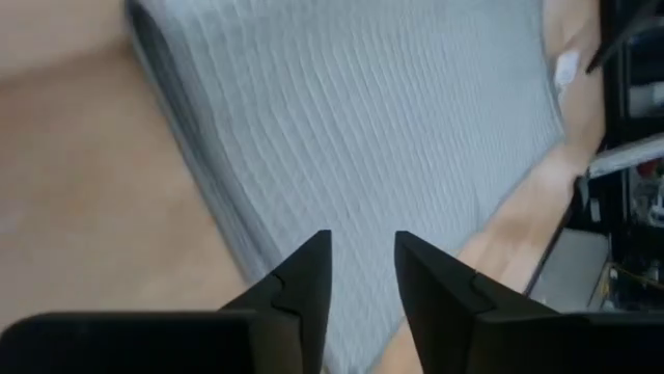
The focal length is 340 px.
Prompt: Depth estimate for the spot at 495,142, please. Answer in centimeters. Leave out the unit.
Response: 28.3

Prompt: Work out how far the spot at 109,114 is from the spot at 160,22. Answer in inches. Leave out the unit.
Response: 1.4

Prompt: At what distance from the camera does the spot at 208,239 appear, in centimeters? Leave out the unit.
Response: 12.9

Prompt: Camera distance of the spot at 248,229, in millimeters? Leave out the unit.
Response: 140

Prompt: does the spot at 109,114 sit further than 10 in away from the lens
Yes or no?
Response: no

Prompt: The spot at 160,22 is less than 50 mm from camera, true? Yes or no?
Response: no

